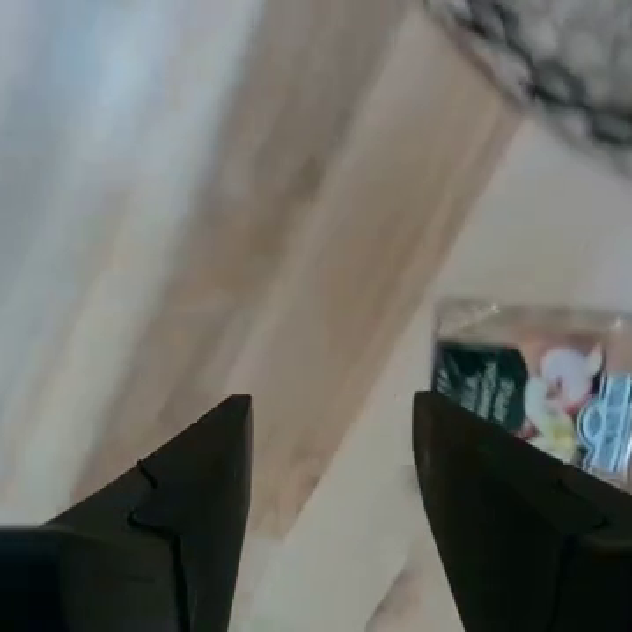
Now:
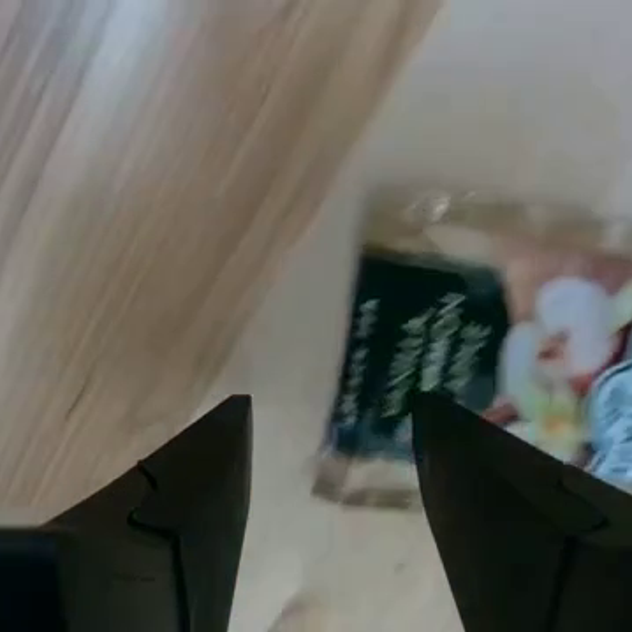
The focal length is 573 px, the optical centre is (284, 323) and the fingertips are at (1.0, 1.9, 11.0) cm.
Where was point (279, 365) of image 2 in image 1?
[391, 415]
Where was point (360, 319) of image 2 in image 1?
[438, 381]
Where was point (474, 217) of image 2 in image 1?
[500, 318]
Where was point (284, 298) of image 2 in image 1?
[393, 372]
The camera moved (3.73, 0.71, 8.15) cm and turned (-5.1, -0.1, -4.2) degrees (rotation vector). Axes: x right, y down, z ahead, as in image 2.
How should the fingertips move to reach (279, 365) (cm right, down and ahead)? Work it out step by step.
In image 1: (391, 415)
Lens distortion: small
Corrected for the turn = (391, 415) rotated by (5.1, 0.1, 4.2) degrees = (386, 371)
Shift in x = 386 - 279 = 107 px
Pixels from centre = 386 - 284 = 102 px
Depth = (focal length · move right - pixels from centre · move ahead) / shift = (573 · 3.73 - 102 · 8.15) / 107 = (2137.29 - 831.3) / 107 = 1305.99 / 107 = 12.2 cm
Right of the camera = (x - centre x) · depth / focal length = (279 - 284) · 12.2 / 573 = -0.1 cm
Down from the camera = (y - centre y) · depth / focal length = (365 - 323) · 12.2 / 573 = 0.9 cm
Offset = (right, down, depth) - fingertips = (-0.1, 0.9, 12.2) - (1.0, 1.9, 11.0) = (-1.1, -1.0, 1.2) cm
Between the fingers? no
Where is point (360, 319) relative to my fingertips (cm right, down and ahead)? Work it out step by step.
In image 1: (438, 381)
Lens distortion: small
Corrected for the turn = (438, 381) rotated by (5.1, 0.1, 4.2) degrees = (435, 341)
Shift in x = 435 - 360 = 75 px
Pixels from centre = 435 - 284 = 151 px
Depth = (focal length · move right - pixels from centre · move ahead) / shift = (573 · 3.73 - 151 · 8.15) / 75 = (2137.29 - 1230.65) / 75 = 906.64 / 75 = 12.1 cm
Right of the camera = (x - centre x) · depth / focal length = (360 - 284) · 12.1 / 573 = 1.6 cm
Down from the camera = (y - centre y) · depth / focal length = (319 - 323) · 12.1 / 573 = -0.1 cm
Offset = (right, down, depth) - fingertips = (1.6, -0.1, 12.1) - (1.0, 1.9, 11.0) = (0.6, -2.0, 1.1) cm
Between the fingers? no
